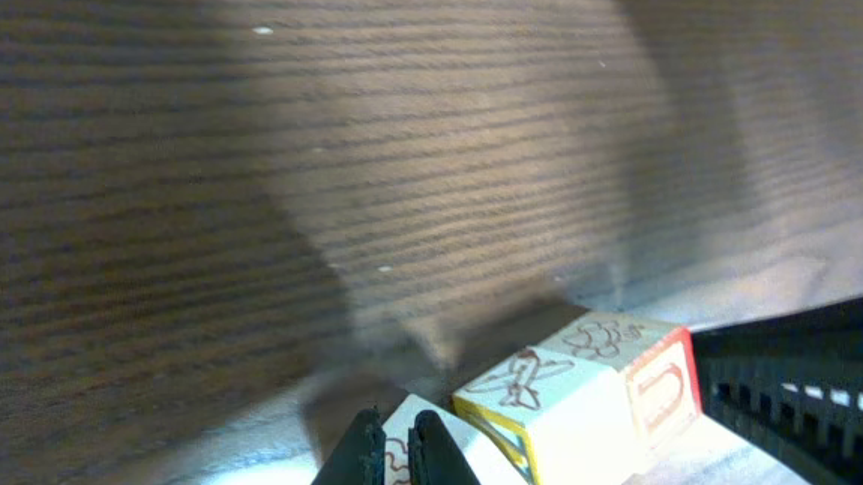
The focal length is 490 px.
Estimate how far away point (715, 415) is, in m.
0.139
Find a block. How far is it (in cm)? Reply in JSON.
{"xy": [545, 403], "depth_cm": 11.1}
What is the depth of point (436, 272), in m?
0.127
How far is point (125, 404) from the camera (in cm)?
9.2
